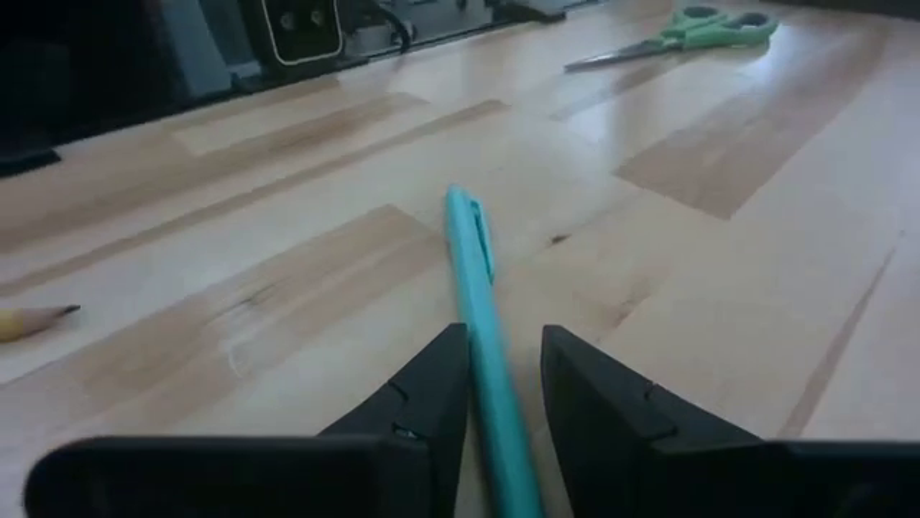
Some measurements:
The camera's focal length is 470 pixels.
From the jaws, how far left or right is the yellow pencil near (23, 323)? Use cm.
11.4 to the left
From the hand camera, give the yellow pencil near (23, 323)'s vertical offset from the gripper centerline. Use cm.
0.4 up
